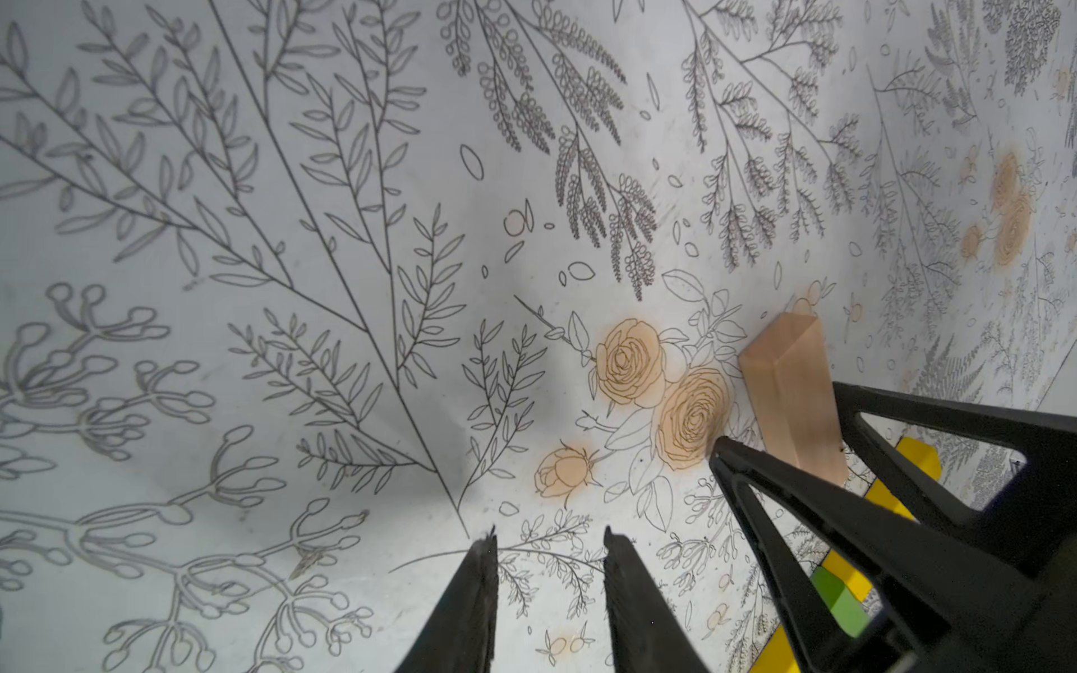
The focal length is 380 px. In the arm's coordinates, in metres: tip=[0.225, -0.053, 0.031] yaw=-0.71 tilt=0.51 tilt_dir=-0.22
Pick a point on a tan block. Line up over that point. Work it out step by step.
Tan block: at (783, 360)
Spot straight below the gripper: (509, 499)
Gap right in the image ≈ 0.101 m
Gap up in the image ≈ 0.030 m
Image right, in the arm's axes = (cos(yaw), sin(yaw)) = (cos(-0.71), sin(-0.71)) = (0.758, -0.652)
Image up, in the arm's axes = (-sin(yaw), cos(yaw)) = (0.652, 0.758)
Move = gap right * image right + gap up * image up = 0.101 * (0.758, -0.652) + 0.030 * (0.652, 0.758) = (0.096, -0.043) m
Target = tip + move = (0.225, -0.053) + (0.096, -0.043) = (0.321, -0.096) m
Distance to move = sqrt(0.096^2 + (-0.043)^2) = 0.105 m
Lined up to begin with (within 0.02 m)? 0.105 >= 0.02, so no
